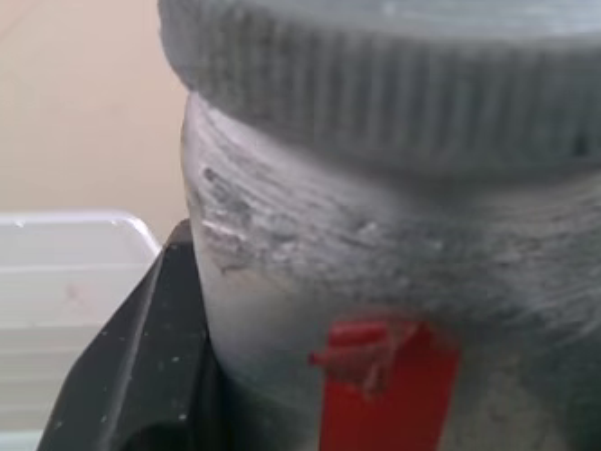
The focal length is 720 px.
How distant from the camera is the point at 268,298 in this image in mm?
58

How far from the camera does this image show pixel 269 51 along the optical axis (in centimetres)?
5.2

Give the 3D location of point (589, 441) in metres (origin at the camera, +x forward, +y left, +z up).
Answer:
(0.063, -0.026, -0.019)

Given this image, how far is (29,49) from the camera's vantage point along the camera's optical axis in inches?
18.80

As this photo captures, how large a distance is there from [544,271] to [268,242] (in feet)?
0.07

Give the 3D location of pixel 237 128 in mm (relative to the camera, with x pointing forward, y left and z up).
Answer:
(56, 5, 8)

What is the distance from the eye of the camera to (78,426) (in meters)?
0.06

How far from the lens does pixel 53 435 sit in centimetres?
6.0

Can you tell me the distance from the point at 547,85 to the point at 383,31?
0.041ft

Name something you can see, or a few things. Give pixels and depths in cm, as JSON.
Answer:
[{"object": "lidded jar", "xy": [432, 341], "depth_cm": 5.6}]

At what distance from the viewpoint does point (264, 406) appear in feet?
0.21

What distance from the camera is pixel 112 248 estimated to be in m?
0.26

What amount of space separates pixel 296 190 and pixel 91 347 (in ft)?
0.09

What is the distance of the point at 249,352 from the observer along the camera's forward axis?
6.2 cm

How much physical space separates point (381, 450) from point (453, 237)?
0.064 ft
